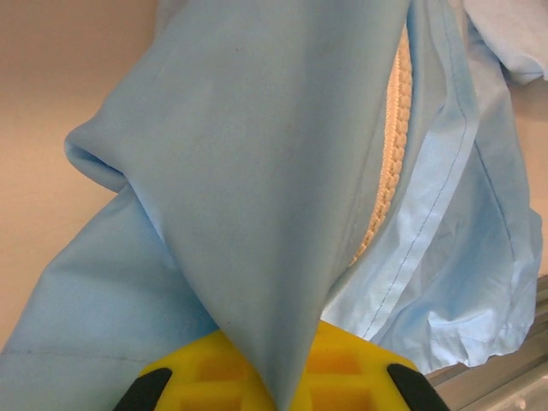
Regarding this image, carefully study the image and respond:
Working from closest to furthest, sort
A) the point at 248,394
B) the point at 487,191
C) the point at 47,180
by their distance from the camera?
the point at 248,394, the point at 47,180, the point at 487,191

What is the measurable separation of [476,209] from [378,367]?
27.9cm

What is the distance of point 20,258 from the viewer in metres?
0.194

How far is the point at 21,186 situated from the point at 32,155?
0.064 ft

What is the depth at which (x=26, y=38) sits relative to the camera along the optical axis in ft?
0.674

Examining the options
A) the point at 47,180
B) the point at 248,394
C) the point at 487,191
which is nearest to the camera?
the point at 248,394

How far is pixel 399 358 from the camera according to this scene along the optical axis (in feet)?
0.222

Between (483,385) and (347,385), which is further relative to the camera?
(483,385)

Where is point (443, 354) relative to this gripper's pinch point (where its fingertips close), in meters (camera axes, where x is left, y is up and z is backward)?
(-0.132, -0.083, -0.170)

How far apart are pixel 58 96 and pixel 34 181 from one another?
0.055m

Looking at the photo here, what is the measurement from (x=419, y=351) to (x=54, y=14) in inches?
13.77

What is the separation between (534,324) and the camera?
0.343 m

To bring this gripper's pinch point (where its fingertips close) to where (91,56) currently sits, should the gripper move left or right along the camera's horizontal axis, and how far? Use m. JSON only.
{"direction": "left", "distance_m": 0.121}

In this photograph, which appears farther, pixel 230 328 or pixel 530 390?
pixel 530 390

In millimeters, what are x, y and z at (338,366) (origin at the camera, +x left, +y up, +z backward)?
(-14, -34, -71)

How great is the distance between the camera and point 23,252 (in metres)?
0.195

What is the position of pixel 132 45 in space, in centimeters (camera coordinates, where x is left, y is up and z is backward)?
(9.7, 10.8, -22.7)

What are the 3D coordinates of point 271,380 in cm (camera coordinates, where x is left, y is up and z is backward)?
(0.1, -3.3, -6.2)

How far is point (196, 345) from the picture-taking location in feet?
0.241

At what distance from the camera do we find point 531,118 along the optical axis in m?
0.373

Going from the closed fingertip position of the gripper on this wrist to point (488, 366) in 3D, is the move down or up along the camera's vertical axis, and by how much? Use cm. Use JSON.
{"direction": "down", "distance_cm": 11.8}

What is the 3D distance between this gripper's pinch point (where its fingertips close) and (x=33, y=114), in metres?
0.206

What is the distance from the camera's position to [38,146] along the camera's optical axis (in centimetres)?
20.3

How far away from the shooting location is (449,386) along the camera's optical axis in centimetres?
29.5

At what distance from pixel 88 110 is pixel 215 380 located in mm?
207

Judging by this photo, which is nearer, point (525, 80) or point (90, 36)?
point (90, 36)

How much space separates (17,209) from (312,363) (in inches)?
8.04
